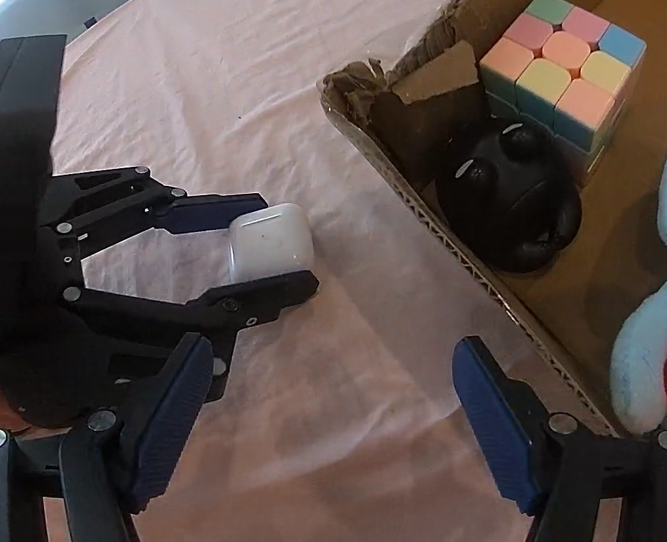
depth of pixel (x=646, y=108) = 147 mm.
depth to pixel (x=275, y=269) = 166 mm.
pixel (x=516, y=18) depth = 136 mm.
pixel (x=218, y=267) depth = 196 mm.
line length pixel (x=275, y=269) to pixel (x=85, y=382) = 88 mm.
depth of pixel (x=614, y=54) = 104 mm.
